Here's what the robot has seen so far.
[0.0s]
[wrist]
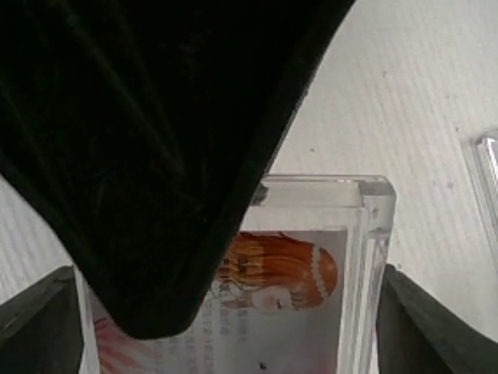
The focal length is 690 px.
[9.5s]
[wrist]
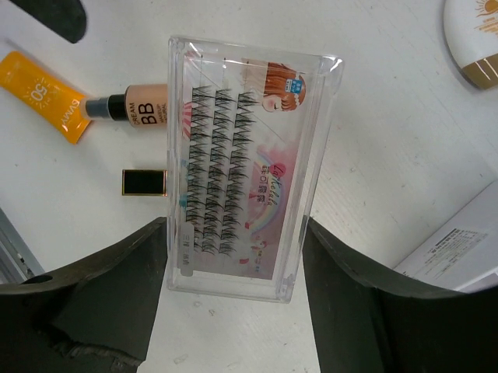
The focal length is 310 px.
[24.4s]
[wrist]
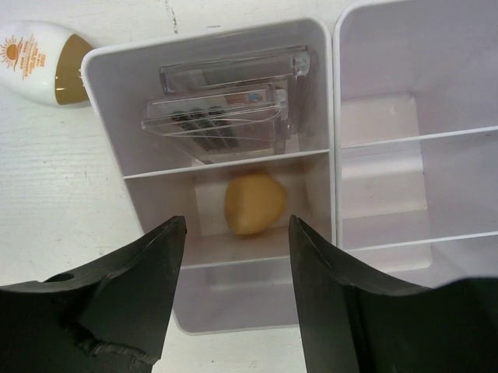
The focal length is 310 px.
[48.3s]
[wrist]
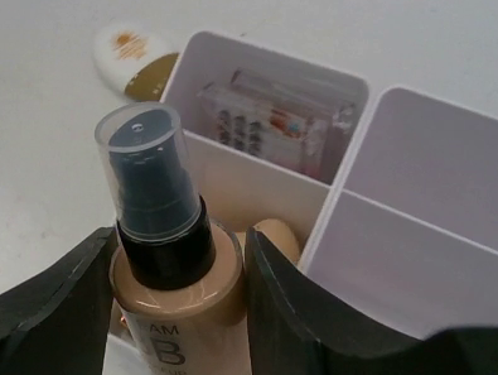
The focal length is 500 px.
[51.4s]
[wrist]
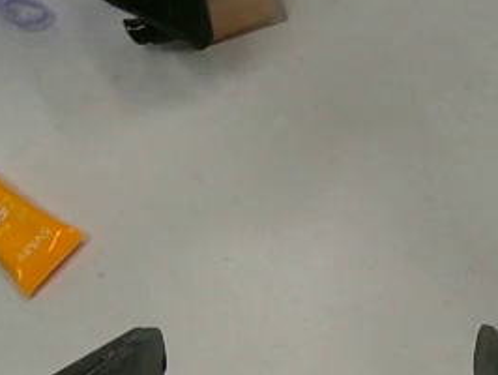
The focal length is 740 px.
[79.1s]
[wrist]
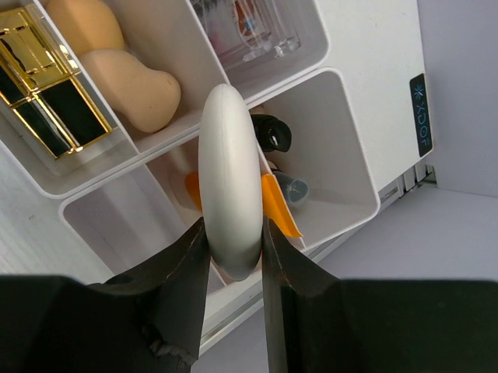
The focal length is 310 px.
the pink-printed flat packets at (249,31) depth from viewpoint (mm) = 153
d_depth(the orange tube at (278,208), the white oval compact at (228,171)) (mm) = 70
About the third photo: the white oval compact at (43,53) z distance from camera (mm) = 228
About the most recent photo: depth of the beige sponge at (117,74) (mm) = 162
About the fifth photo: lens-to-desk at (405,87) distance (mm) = 439
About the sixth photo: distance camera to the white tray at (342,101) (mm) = 156
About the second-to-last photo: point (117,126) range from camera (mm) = 479
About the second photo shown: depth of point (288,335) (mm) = 273
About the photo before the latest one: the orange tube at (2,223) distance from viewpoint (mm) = 436
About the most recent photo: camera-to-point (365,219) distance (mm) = 186
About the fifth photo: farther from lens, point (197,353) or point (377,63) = point (377,63)
